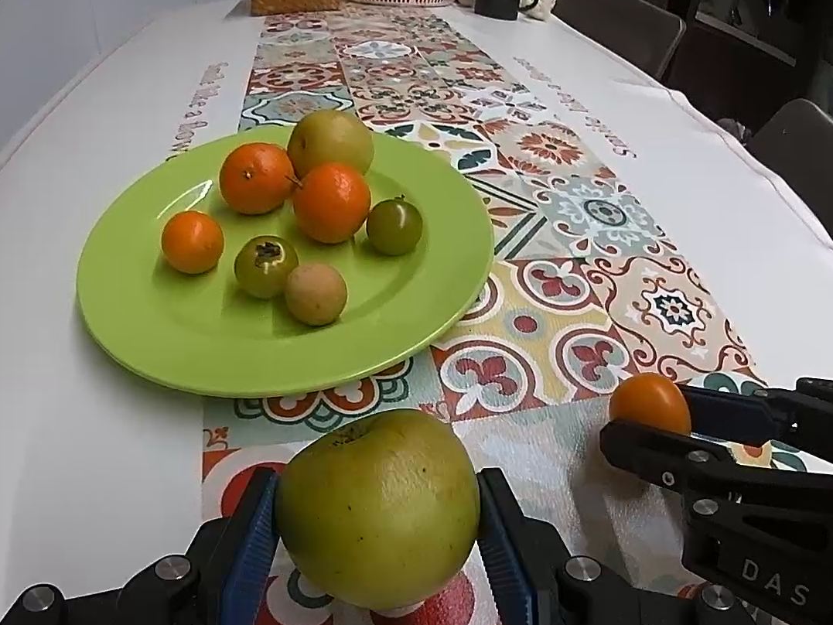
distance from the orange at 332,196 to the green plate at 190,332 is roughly 3.6 inches
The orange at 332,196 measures 1.4 inches across.
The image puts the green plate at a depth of 7.7 inches.
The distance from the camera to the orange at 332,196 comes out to 8.5 inches.
